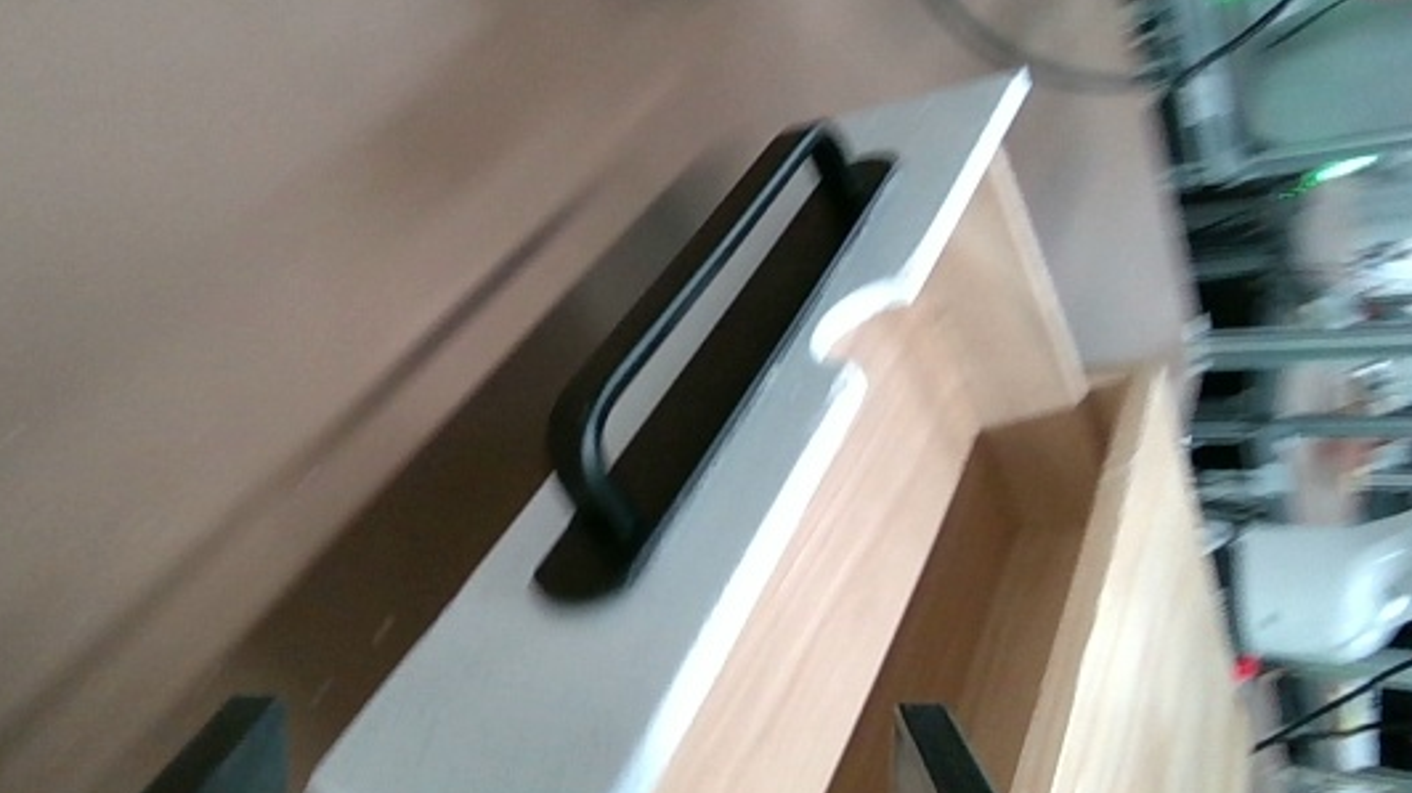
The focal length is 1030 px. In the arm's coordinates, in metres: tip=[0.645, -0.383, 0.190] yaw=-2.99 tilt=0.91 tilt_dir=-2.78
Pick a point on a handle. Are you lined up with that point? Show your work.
Handle: at (611, 521)
Going straight down, the gripper lands at: (82, 599)
Gap right in the picture ≈ 0.064 m
Gap up in the picture ≈ 0.023 m
Picture right, in the arm's axes = (cos(yaw), sin(yaw)) = (cos(-2.99), sin(-2.99)) = (-0.989, -0.151)
Picture up, in the arm's axes = (-sin(yaw), cos(yaw)) = (0.151, -0.989)
Move = gap right × picture right + gap up × picture up = 0.064 × (-0.989, -0.151) + 0.023 × (0.151, -0.989) = (-0.060, -0.032) m
Goal = tip + move = (0.645, -0.383) + (-0.060, -0.032) = (0.585, -0.415) m
Distance to move = √((-0.060)² + (-0.032)²) = 0.068 m
Lined up (within 0.02 m)? 0.068 ≥ 0.02, so no
